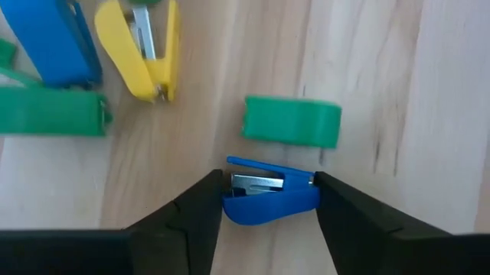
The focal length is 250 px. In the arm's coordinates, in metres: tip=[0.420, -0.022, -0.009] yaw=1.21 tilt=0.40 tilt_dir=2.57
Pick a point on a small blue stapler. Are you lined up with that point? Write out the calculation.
Small blue stapler: pixel (272, 202)
Going straight down, the gripper lands at: (270, 180)
Error right in the image ≈ -0.002 m
Error up in the image ≈ -0.007 m
Image right, in the arm's axes = (cos(yaw), sin(yaw)) = (cos(1.21), sin(1.21)) = (0.353, 0.936)
Image up, in the arm's axes = (-sin(yaw), cos(yaw)) = (-0.936, 0.353)
Move = error right × image right + error up × image up = -0.002 × (0.353, 0.936) + (-0.007) × (-0.936, 0.353) = (0.006, -0.004) m
New position = tip + move = (0.420, -0.022) + (0.006, -0.004) = (0.426, -0.026) m
Length of the move = √(0.006² + (-0.004)²) = 0.007 m
Lined up (within 0.02 m)? 0.007 < 0.02, so yes
